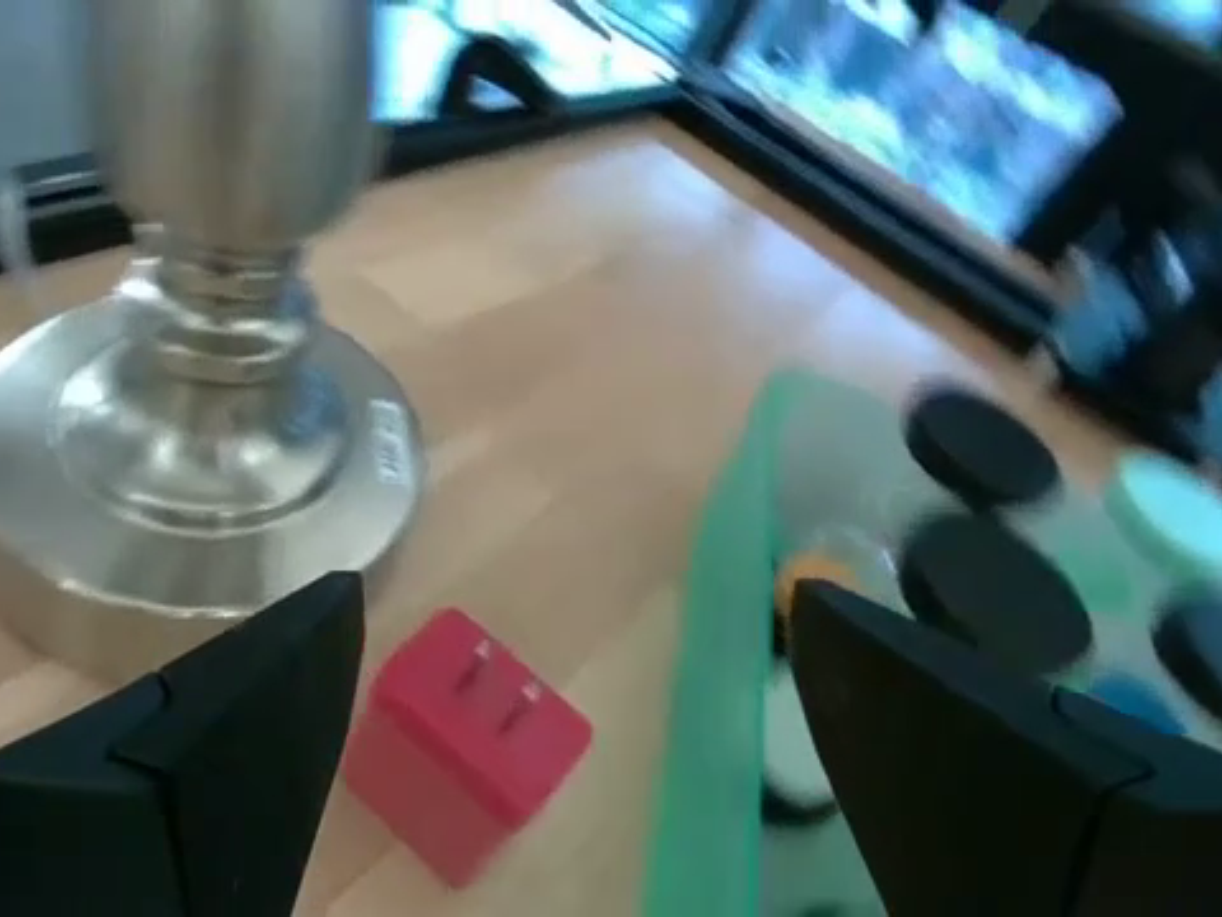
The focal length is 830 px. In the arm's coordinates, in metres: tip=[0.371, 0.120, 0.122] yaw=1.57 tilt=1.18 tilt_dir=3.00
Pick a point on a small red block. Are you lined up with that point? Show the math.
Small red block: at (467, 742)
Where the gripper would land, going straight down: below the picture
Gap right in the picture ~ 0.008 m
Gap up in the picture ~ 0.019 m
Picture right, in the arm's axes = (cos(yaw), sin(yaw)) = (cos(1.57), sin(1.57)) = (0.001, 1.000)
Picture up, in the arm's axes = (-sin(yaw), cos(yaw)) = (-1.000, 0.001)
Move = gap right * picture right + gap up * picture up = 0.008 * (0.001, 1.000) + 0.019 * (-1.000, 0.001) = (-0.019, 0.008) m
New position = tip + move = (0.371, 0.120) + (-0.019, 0.008) = (0.352, 0.128) m
Distance to move = sqrt((-0.019)**2 + 0.008**2) = 0.021 m
Lined up (within 0.02 m)? 0.021 >= 0.02, so no
